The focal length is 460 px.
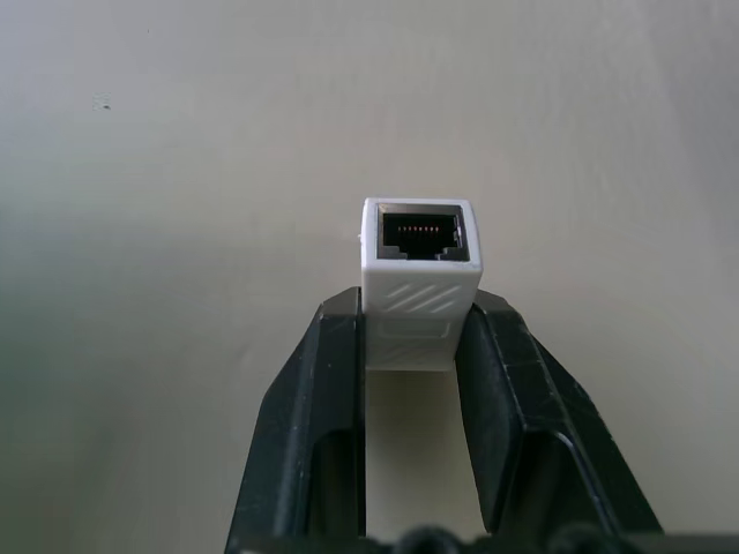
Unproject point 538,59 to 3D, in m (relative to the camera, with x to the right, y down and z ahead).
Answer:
(0.057, -0.075, 0.152)

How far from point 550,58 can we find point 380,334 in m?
0.123

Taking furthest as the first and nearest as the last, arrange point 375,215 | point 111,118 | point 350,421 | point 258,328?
1. point 111,118
2. point 258,328
3. point 375,215
4. point 350,421

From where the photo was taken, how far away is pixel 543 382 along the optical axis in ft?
0.216

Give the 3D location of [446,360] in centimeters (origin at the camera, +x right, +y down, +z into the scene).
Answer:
(1.5, 1.6, 9.2)

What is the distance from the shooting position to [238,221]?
4.51 inches

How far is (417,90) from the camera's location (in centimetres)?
14.1

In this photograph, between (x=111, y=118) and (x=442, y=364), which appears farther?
(x=111, y=118)

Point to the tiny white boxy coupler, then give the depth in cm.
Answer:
[418, 277], 7.8 cm

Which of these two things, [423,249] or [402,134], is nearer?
[423,249]

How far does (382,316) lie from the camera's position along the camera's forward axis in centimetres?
8.4

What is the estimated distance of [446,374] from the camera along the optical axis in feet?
0.313

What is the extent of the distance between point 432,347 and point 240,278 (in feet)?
0.158

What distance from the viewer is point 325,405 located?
63 mm

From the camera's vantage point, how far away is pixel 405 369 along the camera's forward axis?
9.4 cm

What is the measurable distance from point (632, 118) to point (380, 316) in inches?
4.65

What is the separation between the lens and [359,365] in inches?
2.74

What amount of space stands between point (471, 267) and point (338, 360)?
0.089 feet
